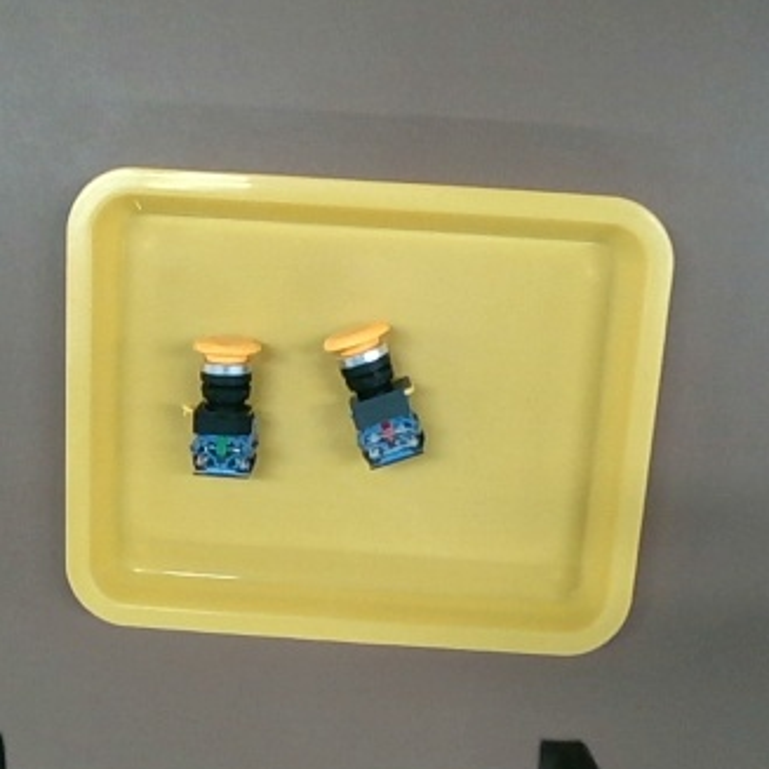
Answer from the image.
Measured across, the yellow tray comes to 332 millimetres.
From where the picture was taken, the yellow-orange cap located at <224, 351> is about 508 millimetres away.
